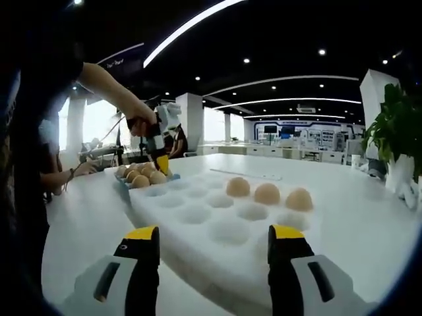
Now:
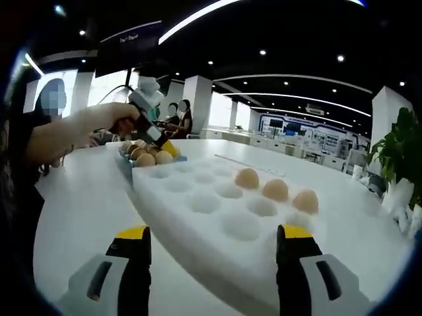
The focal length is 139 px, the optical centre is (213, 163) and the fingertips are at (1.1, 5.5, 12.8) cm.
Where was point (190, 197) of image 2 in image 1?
[183, 211]
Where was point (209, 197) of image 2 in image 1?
[200, 209]
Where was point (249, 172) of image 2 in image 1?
[238, 180]
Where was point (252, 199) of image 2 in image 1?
[243, 206]
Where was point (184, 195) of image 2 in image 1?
[177, 210]
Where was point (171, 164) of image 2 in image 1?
[164, 183]
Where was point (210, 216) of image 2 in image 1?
[201, 227]
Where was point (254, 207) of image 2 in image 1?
[244, 213]
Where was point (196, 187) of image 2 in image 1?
[188, 201]
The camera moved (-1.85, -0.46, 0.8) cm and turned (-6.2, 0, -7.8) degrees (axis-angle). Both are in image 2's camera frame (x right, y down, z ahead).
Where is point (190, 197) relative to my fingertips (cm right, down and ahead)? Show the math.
In image 1: (183, 211)
Lens distortion: too large to triangulate
Estimated depth ≈ 17.0 cm
Right of the camera ≈ -2.9 cm
Down from the camera ≈ 4.4 cm
Offset = (right, down, depth) - fingertips = (-2.9, 4.4, 17.0) - (1.1, 5.5, 12.8) = (-4.0, -1.1, 4.2) cm
Between the fingers? no
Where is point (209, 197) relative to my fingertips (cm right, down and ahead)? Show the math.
In image 1: (200, 209)
Lens distortion: small
With the camera's turn undone = (200, 209) rotated by (6.2, 0, 7.8) degrees = (195, 191)
Shift in x = 195 - 209 = -14 px
Pixels from centre = 195 - 213 = -18 px
Depth = (focal length × move right - pixels from centre × move ahead) / shift = (139 × (-1.85) - (-18) × 0.8) / (-14) = (-257.15 - (-14.4)) / (-14) = -242.75 / (-14) = 17.3 cm
Right of the camera = (x - centre x) × depth / focal length = (209 - 213) × 17.3 / 139 = -0.5 cm
Down from the camera = (y - centre y) × depth / focal length = (197 - 163) × 17.3 / 139 = 4.2 cm
Offset = (right, down, depth) - fingertips = (-0.5, 4.2, 17.3) - (1.1, 5.5, 12.8) = (-1.6, -1.3, 4.5) cm
Between the fingers? no
